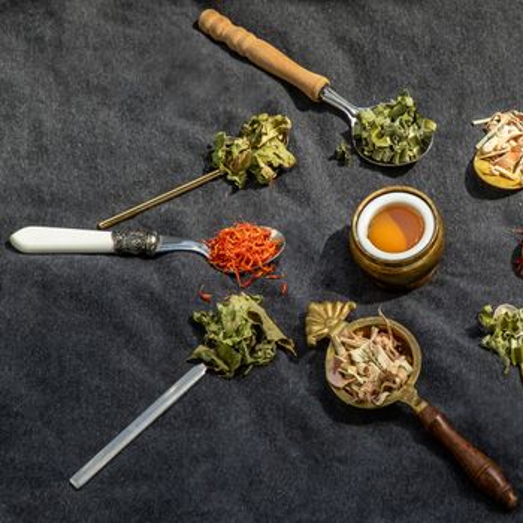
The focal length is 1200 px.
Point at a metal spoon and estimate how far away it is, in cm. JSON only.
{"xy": [114, 242], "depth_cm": 76.8}
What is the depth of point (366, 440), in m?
0.730
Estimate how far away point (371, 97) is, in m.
0.840
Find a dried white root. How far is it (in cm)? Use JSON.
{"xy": [368, 366], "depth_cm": 71.7}
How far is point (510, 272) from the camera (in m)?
0.775
